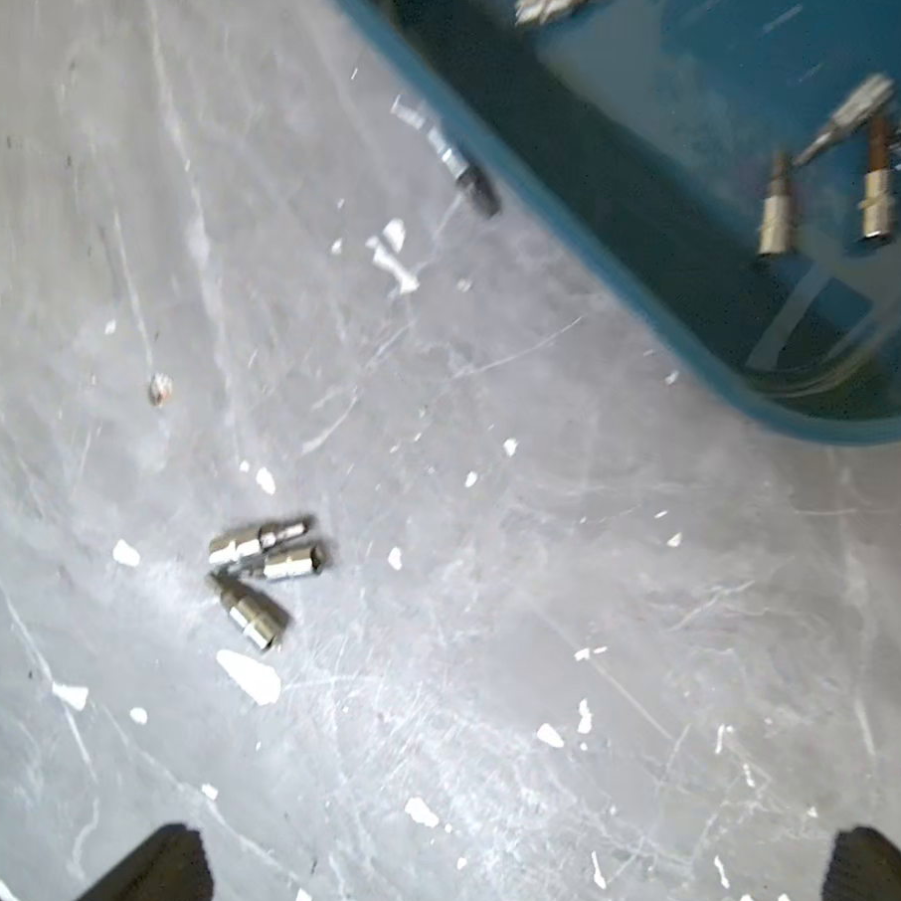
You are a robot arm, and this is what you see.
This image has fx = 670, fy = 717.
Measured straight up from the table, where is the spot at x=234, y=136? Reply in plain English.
Measured up from the table, the spot at x=234, y=136 is at 0.0cm.
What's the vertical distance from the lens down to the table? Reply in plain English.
The camera is 24.1cm above the table.
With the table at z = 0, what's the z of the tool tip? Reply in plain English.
To bring its tips level with the table, the hand must descend 14.6cm.
